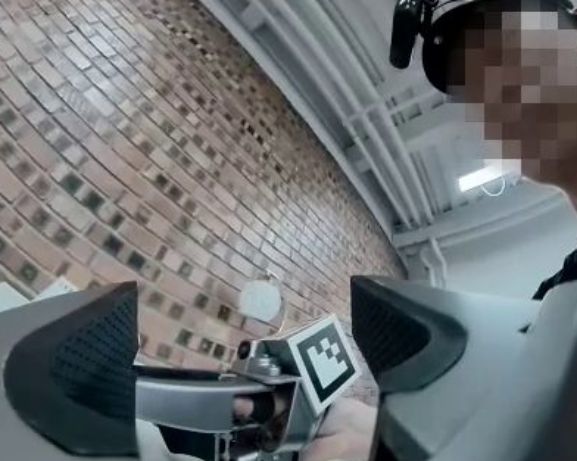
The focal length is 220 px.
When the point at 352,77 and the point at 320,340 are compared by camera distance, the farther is the point at 352,77.
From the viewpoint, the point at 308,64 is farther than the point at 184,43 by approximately 561 millimetres.
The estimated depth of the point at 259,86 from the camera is 1169 millimetres.
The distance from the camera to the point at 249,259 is 881 millimetres.
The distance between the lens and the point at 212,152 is 805 millimetres.
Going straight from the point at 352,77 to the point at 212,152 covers 1383 millimetres.
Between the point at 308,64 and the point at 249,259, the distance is 1378 millimetres.
